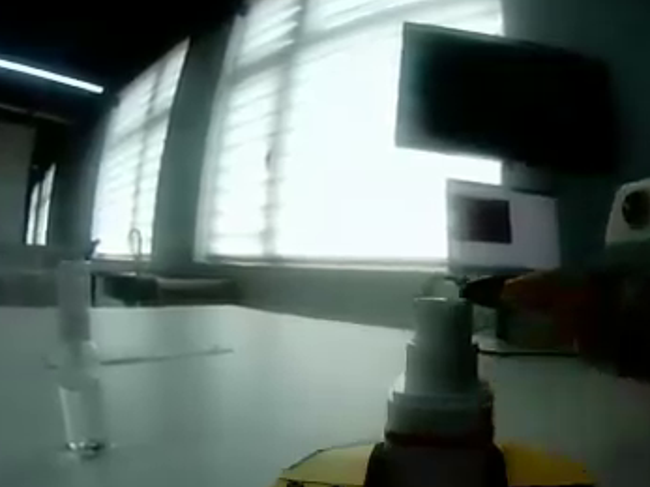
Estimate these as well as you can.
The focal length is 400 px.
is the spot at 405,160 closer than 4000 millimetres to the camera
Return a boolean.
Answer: true
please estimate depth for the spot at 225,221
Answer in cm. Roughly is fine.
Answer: Somewhere near 226 centimetres.
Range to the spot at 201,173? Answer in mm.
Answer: Depth: 2431 millimetres.
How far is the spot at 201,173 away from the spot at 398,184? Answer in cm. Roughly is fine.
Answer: 141 centimetres
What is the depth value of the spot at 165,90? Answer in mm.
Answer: Maybe 3168 millimetres.
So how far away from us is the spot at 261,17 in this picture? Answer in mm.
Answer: Roughly 2406 millimetres.
